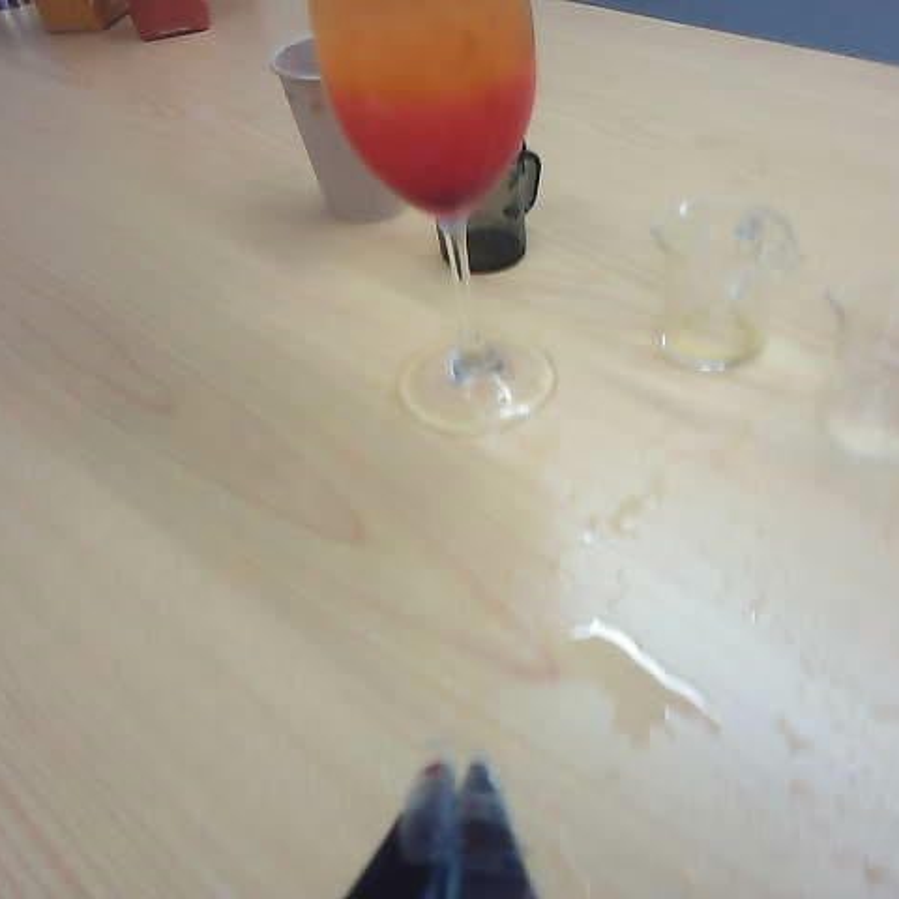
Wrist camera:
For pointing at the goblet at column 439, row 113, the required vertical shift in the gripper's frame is up.
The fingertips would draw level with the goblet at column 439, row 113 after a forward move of 236 millimeters.
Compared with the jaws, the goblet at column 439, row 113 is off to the left.
